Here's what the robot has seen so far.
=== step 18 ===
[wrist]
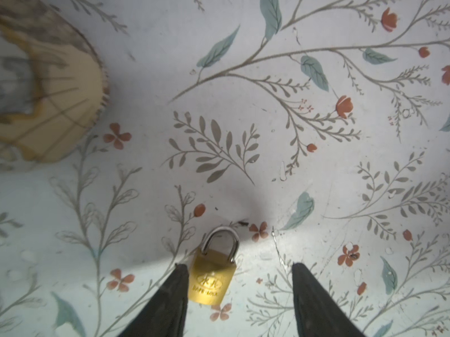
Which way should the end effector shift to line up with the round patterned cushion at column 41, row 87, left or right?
left
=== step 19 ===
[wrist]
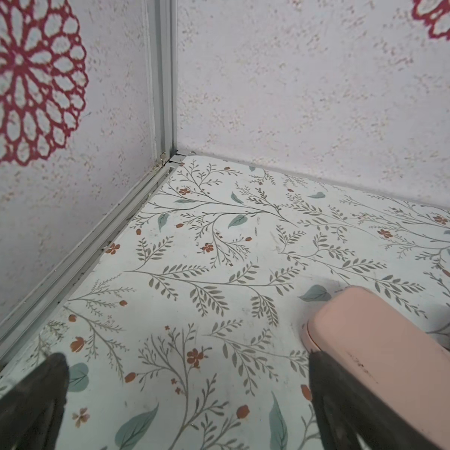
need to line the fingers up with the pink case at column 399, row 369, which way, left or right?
right
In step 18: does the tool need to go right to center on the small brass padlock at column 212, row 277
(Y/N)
N
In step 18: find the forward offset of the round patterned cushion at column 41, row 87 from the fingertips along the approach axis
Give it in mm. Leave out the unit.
7
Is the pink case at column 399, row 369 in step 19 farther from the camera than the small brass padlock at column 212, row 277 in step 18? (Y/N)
Y
